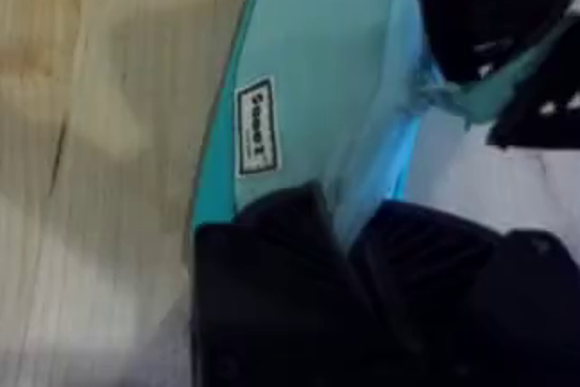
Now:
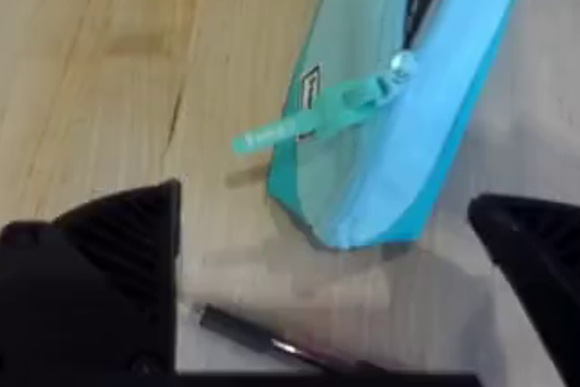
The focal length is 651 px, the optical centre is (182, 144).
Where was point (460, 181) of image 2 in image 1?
hidden
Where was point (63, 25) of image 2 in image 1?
out of view
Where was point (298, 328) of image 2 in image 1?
out of view
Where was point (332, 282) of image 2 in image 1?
hidden
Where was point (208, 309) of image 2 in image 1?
out of view
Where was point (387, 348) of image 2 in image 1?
out of view
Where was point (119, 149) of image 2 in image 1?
out of view
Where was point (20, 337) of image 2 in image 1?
on the gripper
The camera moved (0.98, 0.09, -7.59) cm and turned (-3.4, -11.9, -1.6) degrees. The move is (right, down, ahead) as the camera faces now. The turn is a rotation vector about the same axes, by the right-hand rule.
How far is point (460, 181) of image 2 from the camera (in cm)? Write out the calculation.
Same point in image 1: hidden, so can't triangulate
Depth by eye ≈ 32.1 cm
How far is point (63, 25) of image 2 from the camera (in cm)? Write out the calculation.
Same point in image 1: out of view, so can't triangulate
Depth by eye ≈ 37.0 cm
